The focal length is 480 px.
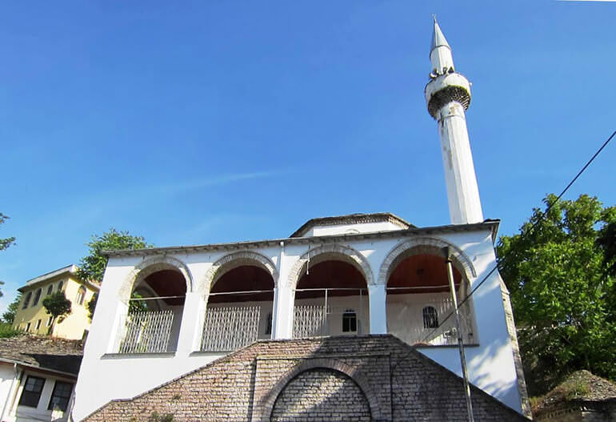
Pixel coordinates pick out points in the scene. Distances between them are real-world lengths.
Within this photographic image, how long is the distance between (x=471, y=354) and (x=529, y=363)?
10.6m

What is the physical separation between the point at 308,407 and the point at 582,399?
20.2 ft

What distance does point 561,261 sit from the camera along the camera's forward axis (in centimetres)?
1959

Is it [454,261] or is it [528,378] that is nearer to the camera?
[454,261]

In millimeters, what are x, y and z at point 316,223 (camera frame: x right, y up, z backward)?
(352, -503, -20094)

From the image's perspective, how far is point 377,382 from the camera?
35.7 feet

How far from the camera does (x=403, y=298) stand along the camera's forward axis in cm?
1719

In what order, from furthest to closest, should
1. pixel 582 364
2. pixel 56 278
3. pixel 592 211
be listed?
pixel 56 278, pixel 592 211, pixel 582 364

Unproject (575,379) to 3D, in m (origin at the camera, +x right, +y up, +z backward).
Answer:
(6.84, -4.31, -12.25)

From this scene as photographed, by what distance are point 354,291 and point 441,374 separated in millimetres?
6953

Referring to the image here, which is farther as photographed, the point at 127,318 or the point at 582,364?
the point at 582,364

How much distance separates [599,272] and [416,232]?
32.3ft

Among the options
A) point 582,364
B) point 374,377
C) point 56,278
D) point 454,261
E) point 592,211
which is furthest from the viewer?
point 56,278

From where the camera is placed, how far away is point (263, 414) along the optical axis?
11.0 m

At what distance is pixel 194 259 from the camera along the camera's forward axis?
15648 millimetres

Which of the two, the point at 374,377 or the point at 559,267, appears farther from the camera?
the point at 559,267

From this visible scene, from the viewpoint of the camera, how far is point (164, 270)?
16688 mm

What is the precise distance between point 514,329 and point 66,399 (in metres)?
15.6

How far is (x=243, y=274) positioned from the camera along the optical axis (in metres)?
17.1

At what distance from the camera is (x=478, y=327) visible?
41.0 feet

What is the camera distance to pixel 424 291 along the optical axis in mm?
17125

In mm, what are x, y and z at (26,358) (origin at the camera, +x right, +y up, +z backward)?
(-10015, -5228, -17031)

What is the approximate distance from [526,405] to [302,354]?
545 centimetres
